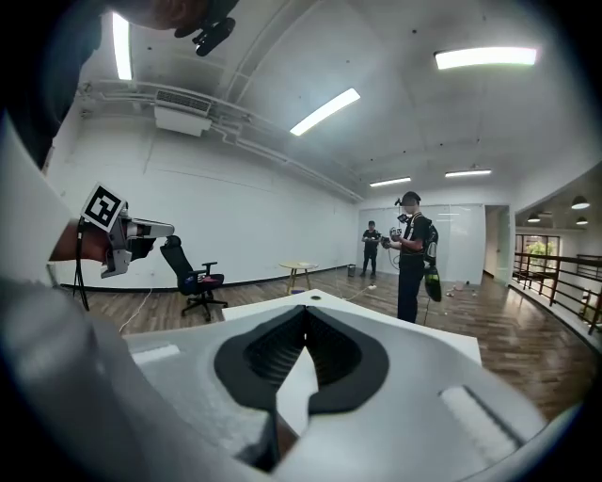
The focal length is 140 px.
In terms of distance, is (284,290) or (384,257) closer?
(284,290)

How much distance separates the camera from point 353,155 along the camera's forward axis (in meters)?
3.535

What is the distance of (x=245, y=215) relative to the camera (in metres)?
2.568

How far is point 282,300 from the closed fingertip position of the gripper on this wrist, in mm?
630

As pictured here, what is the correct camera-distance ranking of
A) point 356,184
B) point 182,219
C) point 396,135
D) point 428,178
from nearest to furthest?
point 182,219 → point 396,135 → point 428,178 → point 356,184

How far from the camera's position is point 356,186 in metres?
4.756

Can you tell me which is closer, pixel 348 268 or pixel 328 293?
pixel 328 293

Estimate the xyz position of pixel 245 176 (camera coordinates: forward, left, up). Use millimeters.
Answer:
(2487, 1183, 1266)

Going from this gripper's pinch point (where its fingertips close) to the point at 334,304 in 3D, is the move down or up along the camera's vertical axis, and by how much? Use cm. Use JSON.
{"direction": "down", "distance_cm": 25.2}

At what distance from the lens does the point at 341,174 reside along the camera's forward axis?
415.8cm

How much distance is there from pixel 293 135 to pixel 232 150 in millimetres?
1226

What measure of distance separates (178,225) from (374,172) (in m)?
5.225

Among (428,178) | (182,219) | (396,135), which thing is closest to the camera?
(182,219)

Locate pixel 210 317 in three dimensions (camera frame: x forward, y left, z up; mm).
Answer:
(1370, 1120, -874)

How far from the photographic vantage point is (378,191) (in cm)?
447.4

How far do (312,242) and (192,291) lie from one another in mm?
2920

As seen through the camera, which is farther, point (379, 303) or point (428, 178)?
point (428, 178)

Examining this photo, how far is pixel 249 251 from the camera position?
2.679 metres

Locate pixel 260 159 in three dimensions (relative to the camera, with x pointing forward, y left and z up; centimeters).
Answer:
(264.6, 96.3, 171.2)

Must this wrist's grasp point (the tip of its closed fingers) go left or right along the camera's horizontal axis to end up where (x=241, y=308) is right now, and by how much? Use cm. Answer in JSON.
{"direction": "left", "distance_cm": 27.5}

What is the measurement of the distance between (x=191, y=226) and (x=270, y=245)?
5.048 feet

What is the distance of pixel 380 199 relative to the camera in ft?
14.598

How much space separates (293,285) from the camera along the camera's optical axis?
2.236 meters

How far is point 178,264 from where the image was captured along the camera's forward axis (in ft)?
4.562

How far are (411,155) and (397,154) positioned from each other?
0.380 meters

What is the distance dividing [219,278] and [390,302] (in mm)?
2670

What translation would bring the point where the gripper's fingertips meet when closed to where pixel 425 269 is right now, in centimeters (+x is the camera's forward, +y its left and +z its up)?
(106.2, -118.1, -21.6)
